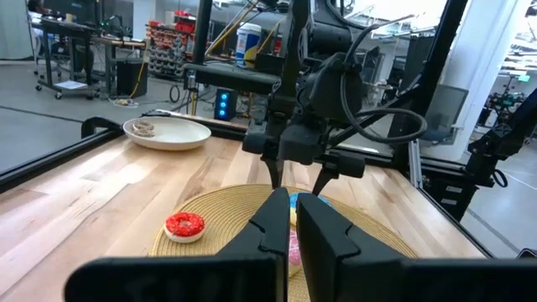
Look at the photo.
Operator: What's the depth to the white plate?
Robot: About 69.0cm.
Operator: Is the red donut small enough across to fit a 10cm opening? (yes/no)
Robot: yes
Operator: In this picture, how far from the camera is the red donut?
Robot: Somewhere near 33.6cm.
